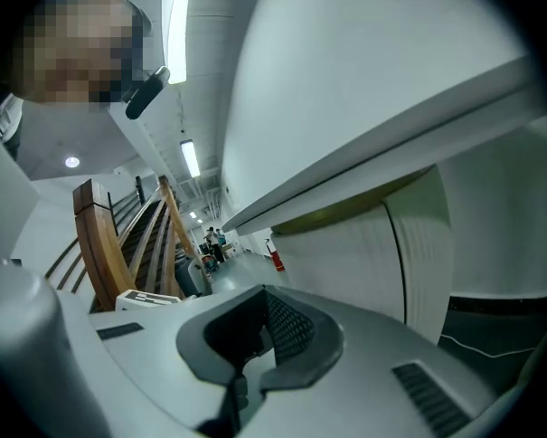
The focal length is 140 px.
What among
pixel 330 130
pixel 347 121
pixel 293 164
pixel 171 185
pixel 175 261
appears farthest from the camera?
pixel 171 185

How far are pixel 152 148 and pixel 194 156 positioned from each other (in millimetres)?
698

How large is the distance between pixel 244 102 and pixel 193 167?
1.79m

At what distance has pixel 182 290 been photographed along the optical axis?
1339mm

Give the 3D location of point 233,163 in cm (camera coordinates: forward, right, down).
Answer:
(201.8, -62.0, -87.7)

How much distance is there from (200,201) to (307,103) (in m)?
4.09

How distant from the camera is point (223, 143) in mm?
2042

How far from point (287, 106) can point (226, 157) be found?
1.76m

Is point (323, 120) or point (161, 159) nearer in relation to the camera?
point (323, 120)

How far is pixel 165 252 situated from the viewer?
1.35 meters

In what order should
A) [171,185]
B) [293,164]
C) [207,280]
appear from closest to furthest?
[293,164]
[207,280]
[171,185]

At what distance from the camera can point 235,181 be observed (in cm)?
235.0

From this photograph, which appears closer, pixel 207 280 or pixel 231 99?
pixel 231 99

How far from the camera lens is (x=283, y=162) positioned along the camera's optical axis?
1045 mm

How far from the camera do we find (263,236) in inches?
87.06

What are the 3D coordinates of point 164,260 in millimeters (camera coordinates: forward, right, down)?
(1258, -1236, 464)

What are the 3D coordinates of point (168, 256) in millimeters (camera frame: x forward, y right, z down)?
(1376, -1269, 453)

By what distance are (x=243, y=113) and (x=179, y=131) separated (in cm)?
130.0

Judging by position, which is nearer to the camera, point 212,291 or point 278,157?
point 278,157

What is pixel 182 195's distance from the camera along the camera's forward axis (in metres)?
3.35

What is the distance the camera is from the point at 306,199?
92 millimetres

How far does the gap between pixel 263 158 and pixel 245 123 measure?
17.31 inches

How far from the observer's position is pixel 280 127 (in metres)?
0.87
